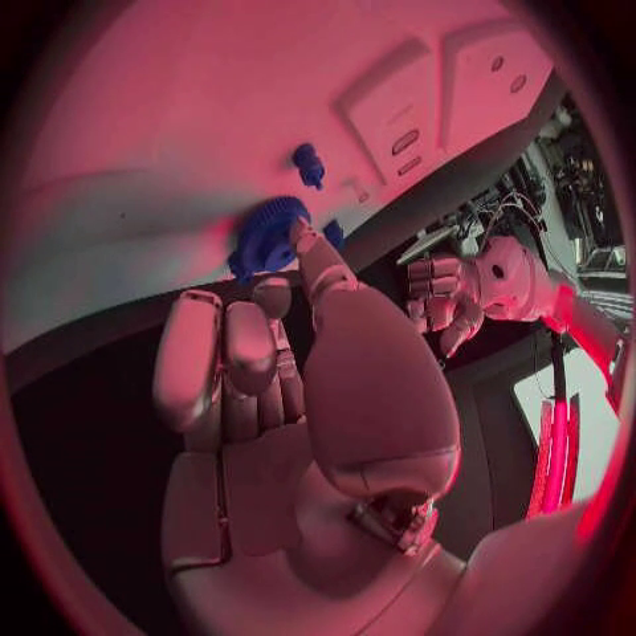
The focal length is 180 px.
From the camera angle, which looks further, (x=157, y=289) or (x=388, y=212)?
(x=388, y=212)

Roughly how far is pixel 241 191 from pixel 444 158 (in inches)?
8.06

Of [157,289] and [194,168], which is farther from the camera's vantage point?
[157,289]

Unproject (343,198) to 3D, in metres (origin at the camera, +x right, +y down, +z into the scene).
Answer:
(0.029, -0.090, 0.150)

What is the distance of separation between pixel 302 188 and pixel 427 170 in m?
0.15

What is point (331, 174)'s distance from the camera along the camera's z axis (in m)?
0.11

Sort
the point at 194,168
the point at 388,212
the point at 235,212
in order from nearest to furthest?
the point at 194,168 → the point at 235,212 → the point at 388,212

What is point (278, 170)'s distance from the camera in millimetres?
88

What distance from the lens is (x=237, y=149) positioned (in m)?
0.06

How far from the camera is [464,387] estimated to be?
196.0 cm

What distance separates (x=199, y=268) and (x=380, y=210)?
0.22 metres

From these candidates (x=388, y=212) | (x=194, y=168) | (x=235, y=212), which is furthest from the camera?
(x=388, y=212)

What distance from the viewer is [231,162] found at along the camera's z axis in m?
0.07

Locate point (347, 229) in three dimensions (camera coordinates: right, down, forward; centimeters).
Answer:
(4.7, -9.5, 22.6)

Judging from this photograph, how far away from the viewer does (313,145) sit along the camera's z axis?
0.08 m

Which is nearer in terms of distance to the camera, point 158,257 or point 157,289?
point 158,257

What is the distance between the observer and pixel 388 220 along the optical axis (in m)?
0.27

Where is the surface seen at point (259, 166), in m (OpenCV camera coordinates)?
(-0.028, -0.064, 0.078)

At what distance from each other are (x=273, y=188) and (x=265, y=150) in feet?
0.09

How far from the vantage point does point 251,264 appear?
132 mm

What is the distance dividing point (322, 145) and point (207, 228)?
0.08 metres

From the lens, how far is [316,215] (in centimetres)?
15.7

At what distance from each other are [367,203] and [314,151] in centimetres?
11.6
